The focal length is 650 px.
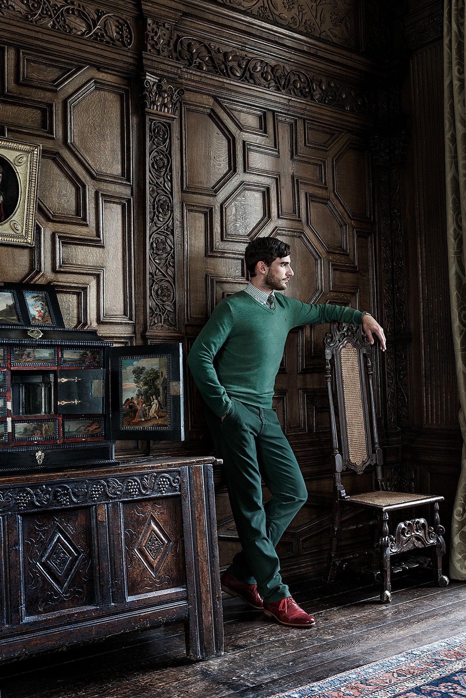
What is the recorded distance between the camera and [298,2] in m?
4.26

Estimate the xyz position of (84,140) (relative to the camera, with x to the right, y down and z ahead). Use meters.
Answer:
(-0.77, -1.09, 3.38)

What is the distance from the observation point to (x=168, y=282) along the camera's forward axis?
3582mm

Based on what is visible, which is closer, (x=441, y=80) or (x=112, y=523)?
(x=112, y=523)

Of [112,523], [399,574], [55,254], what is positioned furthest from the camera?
[399,574]

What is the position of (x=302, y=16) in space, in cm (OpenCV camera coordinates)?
(46, -220, 427)

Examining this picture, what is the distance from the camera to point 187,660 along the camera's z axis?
271 centimetres

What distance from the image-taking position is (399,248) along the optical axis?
4.57 metres

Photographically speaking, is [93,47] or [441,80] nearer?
[93,47]

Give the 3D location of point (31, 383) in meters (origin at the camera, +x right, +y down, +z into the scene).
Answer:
(-0.84, 0.14, 2.70)

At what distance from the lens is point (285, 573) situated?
12.7 feet

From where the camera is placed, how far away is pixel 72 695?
242 centimetres

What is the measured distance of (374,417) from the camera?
4055mm

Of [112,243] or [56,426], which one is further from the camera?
[112,243]

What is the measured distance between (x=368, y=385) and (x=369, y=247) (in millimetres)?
981

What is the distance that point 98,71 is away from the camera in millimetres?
3465

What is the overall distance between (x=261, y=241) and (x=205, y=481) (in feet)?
4.57

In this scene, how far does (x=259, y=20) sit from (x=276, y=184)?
0.99 metres

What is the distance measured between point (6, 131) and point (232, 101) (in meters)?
1.44

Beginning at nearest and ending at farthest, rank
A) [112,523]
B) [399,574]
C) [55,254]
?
[112,523] < [55,254] < [399,574]

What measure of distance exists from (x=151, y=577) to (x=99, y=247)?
1.68 meters

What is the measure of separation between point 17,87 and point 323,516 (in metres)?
3.01

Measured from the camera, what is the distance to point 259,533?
3170mm
